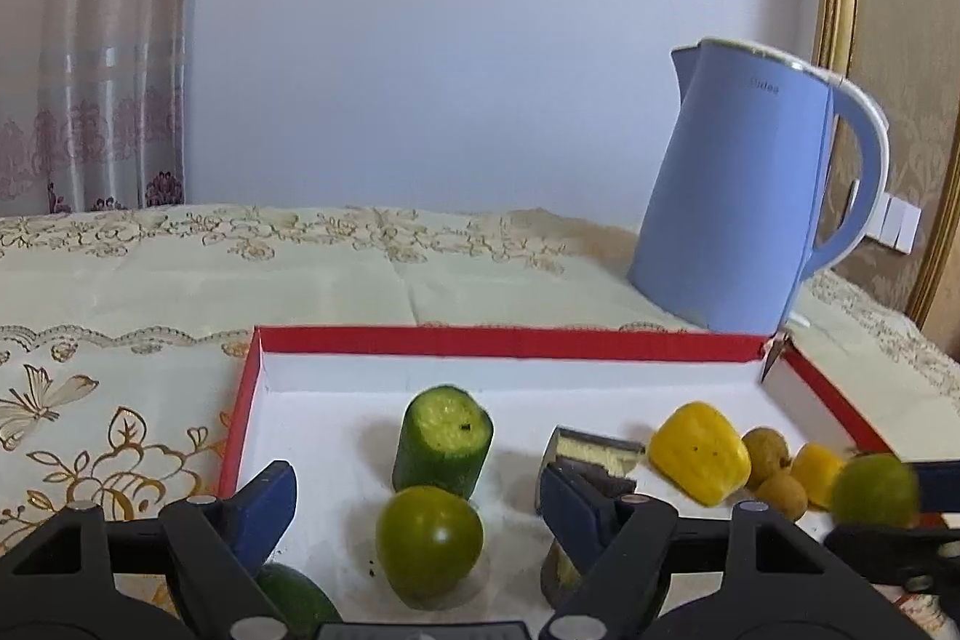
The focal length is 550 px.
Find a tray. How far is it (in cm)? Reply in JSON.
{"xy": [324, 396], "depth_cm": 26.0}
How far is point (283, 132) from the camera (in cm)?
106.9
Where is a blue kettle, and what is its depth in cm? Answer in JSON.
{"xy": [724, 252], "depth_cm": 37.3}
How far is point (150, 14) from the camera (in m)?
0.923
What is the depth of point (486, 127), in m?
0.974
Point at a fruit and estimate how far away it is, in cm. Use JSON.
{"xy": [430, 537], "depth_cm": 15.7}
